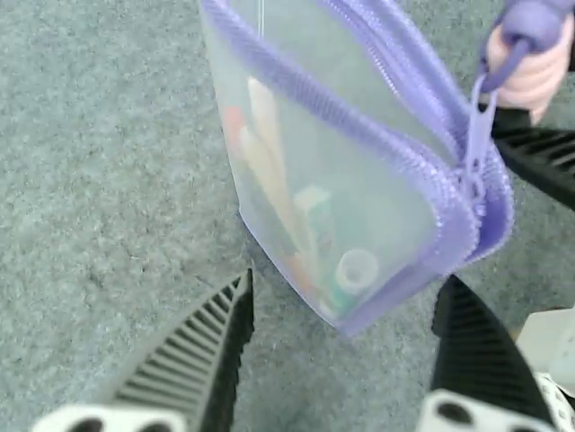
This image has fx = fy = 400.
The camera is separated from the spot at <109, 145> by 327 millimeters.
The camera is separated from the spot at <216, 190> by 319 millimeters.
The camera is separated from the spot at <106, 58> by 352 millimeters.
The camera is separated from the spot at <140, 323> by 286 millimeters.
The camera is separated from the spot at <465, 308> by 115 millimeters.
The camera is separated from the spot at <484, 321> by 108 millimeters.
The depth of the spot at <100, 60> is 351 millimeters.
